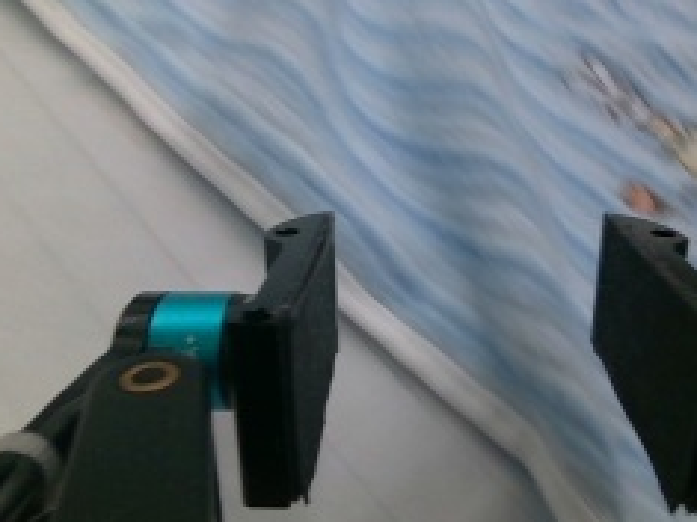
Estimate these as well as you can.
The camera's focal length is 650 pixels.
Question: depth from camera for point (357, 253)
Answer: Roughly 153 millimetres.

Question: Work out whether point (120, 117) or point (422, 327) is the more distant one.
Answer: I'd go with point (120, 117).

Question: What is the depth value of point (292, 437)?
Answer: Point (292, 437) sits about 76 millimetres away.

